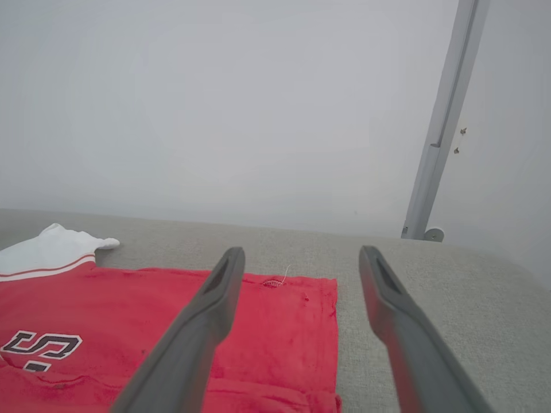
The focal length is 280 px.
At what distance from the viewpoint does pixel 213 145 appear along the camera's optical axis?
58.4 cm

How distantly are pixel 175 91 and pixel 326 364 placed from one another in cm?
51.5

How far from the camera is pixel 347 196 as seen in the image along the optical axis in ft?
1.94

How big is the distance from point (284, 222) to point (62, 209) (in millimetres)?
546

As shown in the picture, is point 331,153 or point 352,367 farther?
point 331,153

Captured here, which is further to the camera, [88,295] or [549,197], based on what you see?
[549,197]

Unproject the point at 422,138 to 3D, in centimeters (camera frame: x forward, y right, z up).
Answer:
(51.3, 27.5, 12.7)

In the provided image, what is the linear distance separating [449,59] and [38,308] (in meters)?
0.68

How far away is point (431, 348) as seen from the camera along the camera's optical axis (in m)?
0.06

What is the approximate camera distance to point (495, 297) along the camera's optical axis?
314 millimetres

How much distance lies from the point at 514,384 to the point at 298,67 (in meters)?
0.50

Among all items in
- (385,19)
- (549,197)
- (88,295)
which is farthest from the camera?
(549,197)

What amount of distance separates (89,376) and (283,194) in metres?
0.44

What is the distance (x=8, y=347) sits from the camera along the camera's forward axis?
10.27 inches

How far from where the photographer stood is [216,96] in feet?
1.76

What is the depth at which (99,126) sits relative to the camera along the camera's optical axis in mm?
602

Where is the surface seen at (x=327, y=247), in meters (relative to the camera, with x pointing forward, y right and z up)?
(0.396, 0.073, -0.058)

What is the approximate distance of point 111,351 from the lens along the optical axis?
0.843 ft

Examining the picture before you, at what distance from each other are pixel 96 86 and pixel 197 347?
64.1 centimetres

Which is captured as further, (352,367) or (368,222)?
(368,222)

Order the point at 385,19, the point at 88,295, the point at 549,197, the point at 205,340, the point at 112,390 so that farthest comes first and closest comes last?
the point at 549,197 > the point at 385,19 > the point at 88,295 > the point at 112,390 > the point at 205,340

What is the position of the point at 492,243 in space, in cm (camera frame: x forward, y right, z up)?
(66.4, 53.6, -9.2)

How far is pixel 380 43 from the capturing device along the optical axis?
17.81 inches
